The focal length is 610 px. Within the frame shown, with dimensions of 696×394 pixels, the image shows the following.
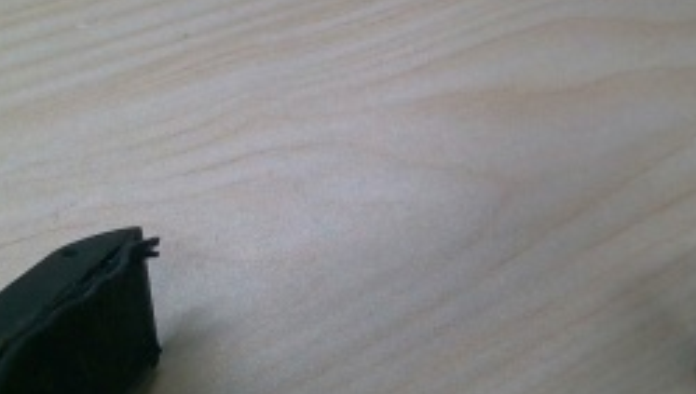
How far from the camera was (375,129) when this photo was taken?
0.12 metres

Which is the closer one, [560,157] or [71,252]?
[71,252]

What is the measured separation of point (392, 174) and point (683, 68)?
0.217ft

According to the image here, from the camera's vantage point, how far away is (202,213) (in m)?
0.11

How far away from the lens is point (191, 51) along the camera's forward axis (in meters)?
0.13

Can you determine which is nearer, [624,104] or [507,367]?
[507,367]

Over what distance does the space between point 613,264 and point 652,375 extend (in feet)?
0.07

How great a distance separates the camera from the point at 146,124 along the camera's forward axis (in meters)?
0.12

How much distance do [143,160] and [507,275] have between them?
7.1 cm

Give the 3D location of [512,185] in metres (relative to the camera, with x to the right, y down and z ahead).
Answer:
(0.031, -0.002, 0.112)

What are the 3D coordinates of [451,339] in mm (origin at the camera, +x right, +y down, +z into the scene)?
(17, 23, 98)

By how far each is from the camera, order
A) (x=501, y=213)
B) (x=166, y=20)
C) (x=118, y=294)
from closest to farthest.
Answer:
(x=118, y=294) < (x=501, y=213) < (x=166, y=20)

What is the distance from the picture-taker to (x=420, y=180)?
4.46 inches

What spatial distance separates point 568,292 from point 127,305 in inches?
2.76

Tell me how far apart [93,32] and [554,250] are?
106 mm

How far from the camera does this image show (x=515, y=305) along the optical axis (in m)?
0.10

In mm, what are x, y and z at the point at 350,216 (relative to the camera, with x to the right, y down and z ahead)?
(1, 4, 110)

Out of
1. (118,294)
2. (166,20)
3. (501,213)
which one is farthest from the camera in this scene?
(166,20)

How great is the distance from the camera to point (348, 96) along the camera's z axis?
12.4cm

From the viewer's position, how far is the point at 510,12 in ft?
0.44

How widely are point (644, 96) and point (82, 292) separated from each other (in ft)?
0.35

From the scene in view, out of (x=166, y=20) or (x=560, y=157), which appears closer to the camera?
(x=560, y=157)

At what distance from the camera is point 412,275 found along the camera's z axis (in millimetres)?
104
